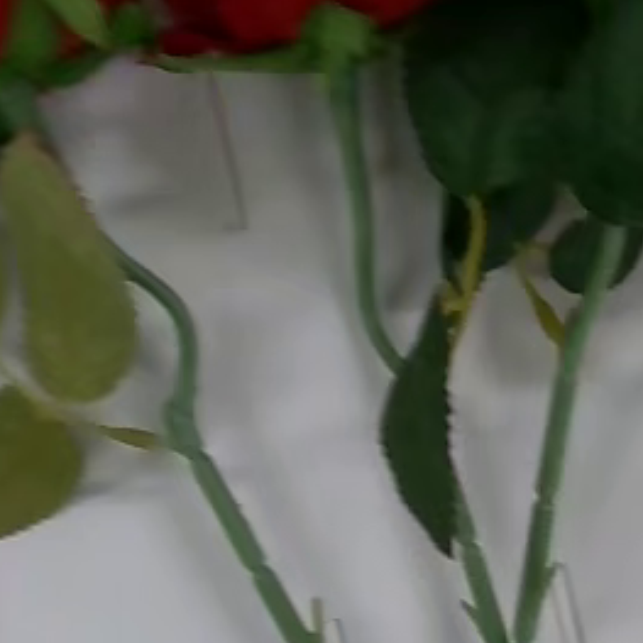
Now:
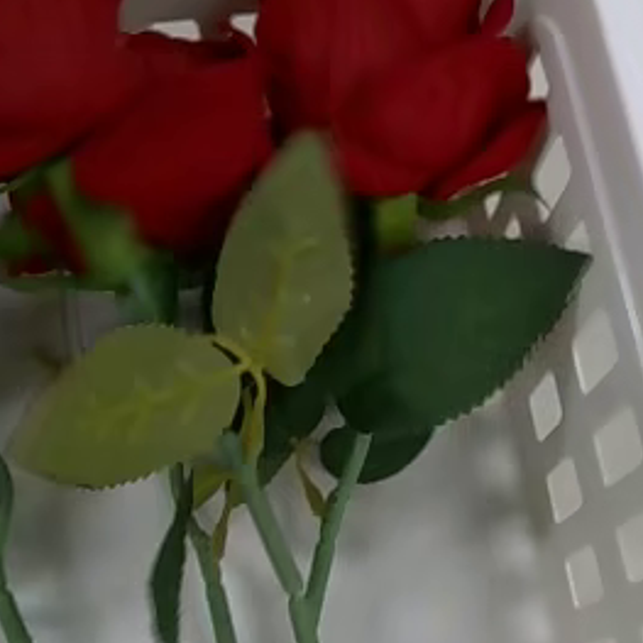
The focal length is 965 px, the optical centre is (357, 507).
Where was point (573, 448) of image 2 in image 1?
out of view
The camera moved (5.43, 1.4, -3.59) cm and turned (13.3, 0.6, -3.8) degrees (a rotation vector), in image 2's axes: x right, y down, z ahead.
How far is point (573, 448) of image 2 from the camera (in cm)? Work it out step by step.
Match in image 1: out of view, so can't triangulate
Estimated depth: about 26.4 cm
